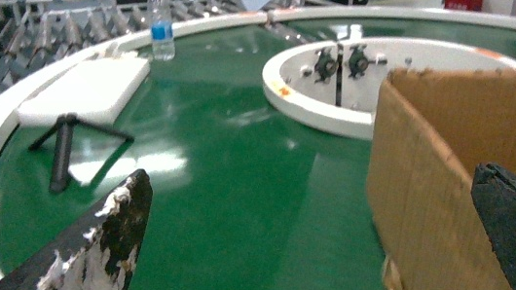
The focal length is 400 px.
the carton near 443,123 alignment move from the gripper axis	right: 0.179 m, down: 0.193 m
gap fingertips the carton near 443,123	0.397 m
